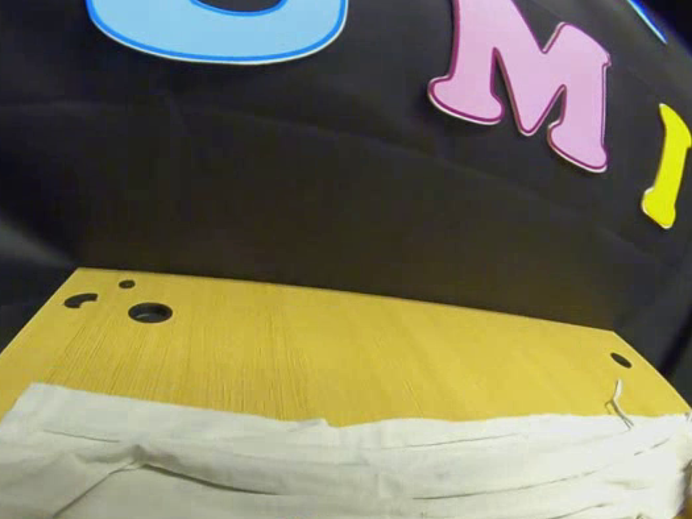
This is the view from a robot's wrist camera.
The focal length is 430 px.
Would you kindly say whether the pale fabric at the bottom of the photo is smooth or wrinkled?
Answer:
The pale fabric is wrinkled.
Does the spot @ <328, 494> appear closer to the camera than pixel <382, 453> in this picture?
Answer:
yes
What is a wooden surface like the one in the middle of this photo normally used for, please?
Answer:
Putting things on or working at
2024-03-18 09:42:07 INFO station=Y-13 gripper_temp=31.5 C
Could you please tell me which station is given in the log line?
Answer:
Station Y-13
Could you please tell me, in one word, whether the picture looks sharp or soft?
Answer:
Soft
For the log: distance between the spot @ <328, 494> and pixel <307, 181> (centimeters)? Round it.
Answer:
about 40cm
